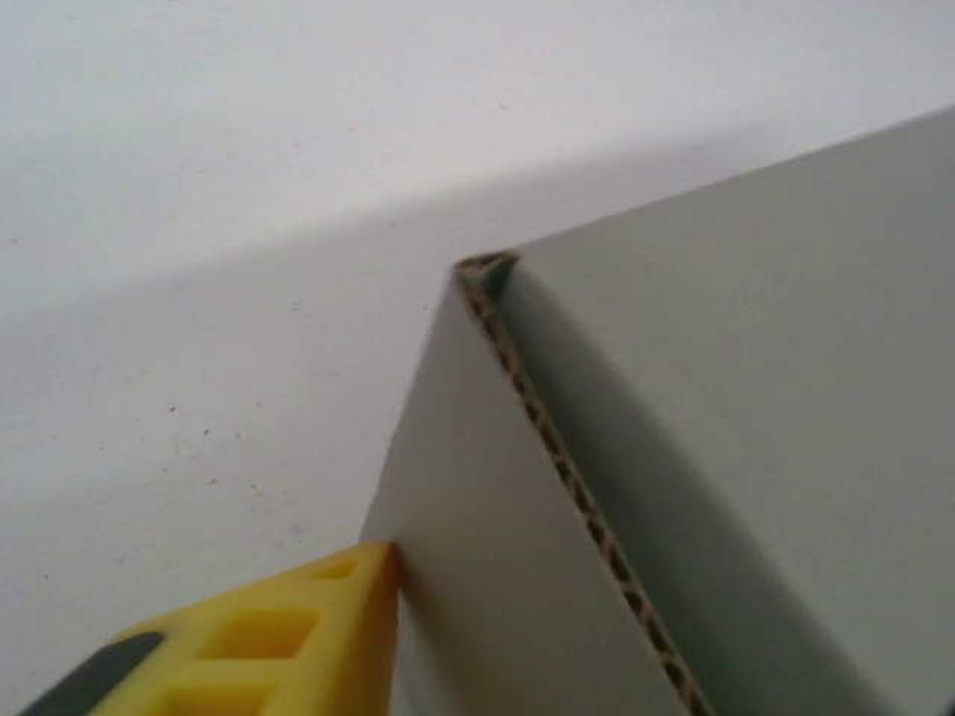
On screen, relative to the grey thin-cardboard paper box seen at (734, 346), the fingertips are lower.
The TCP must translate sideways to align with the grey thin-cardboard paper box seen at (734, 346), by 1.1 inches right.
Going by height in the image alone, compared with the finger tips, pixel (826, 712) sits lower.
